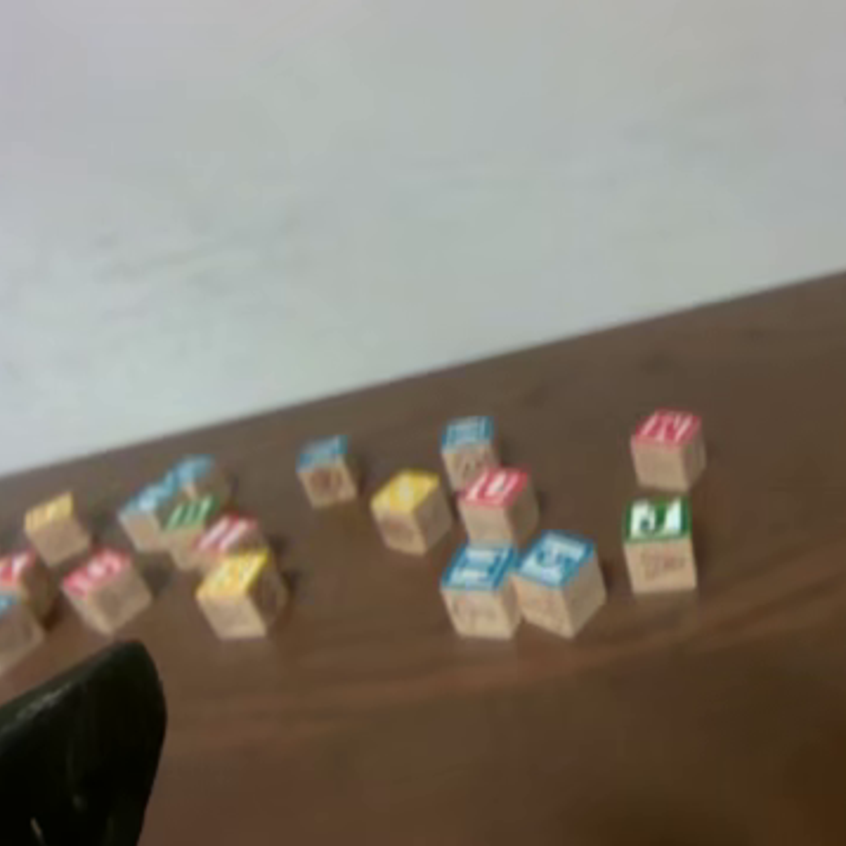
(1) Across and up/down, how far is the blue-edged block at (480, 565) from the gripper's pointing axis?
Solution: Left by 2.6 cm, down by 13.6 cm
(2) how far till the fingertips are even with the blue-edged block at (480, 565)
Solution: 22.2 cm
